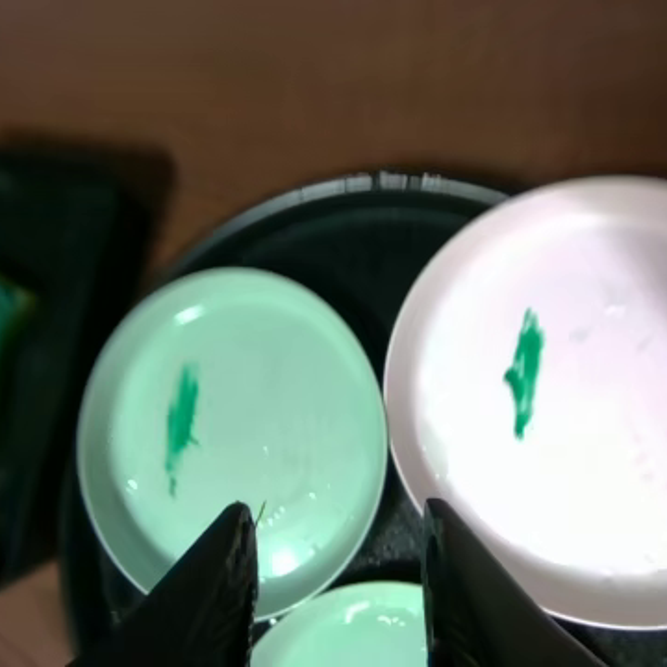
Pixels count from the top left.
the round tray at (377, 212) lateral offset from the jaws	right: 1.0 inches
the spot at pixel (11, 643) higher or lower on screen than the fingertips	lower
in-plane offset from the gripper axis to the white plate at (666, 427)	right: 5.7 inches, down: 2.8 inches
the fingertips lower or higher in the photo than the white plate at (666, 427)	lower
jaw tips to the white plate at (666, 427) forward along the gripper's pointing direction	5.7 inches
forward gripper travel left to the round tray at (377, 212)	9.9 inches
